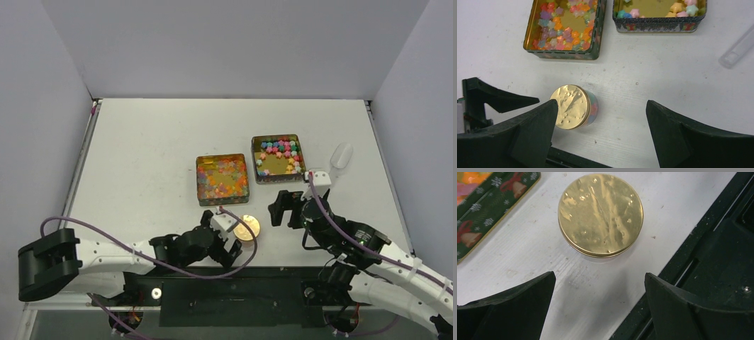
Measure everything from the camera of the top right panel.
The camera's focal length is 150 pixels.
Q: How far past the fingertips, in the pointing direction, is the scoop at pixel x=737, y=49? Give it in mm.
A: ~149 millimeters.
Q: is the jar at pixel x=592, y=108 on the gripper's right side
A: No.
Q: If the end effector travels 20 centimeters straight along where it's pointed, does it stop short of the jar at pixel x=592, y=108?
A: No.
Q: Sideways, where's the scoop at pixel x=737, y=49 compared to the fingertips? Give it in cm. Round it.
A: Right: 25 centimeters.
